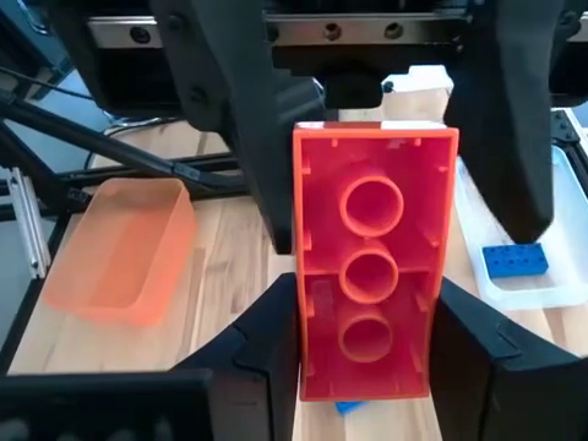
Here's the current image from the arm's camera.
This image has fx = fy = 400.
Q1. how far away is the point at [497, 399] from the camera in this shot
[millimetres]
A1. 58 millimetres

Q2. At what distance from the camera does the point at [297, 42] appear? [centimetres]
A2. 12.1 centimetres

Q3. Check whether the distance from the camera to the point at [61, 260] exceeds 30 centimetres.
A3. Yes

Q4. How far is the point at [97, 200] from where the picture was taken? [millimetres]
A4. 548 millimetres

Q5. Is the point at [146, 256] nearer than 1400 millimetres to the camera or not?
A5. Yes

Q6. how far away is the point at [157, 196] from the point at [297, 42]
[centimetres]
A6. 48.4 centimetres

